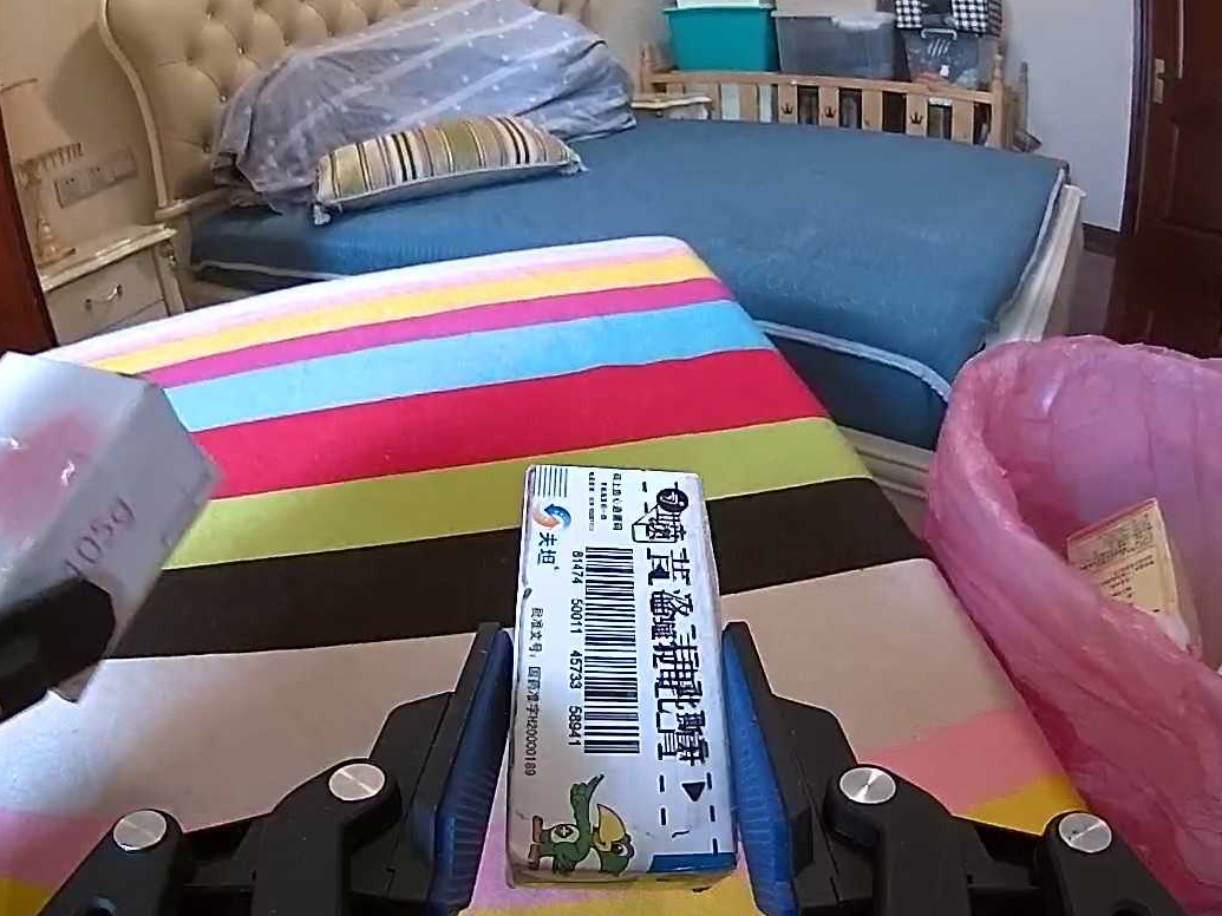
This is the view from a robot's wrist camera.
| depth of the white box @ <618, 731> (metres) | 0.099 |
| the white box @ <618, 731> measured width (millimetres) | 30 |
